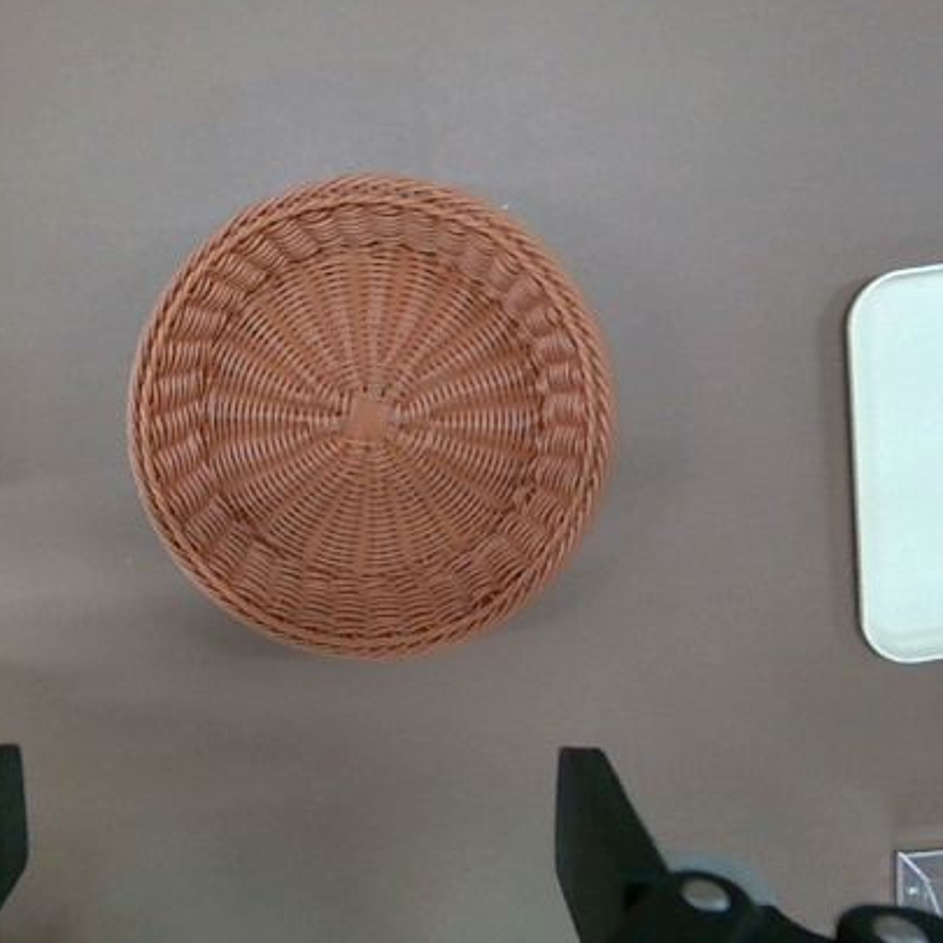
how wide would u say the basket is
(in m)
0.290 m.

I'd like the distance from the camera to the basket. (in m)
0.580 m.

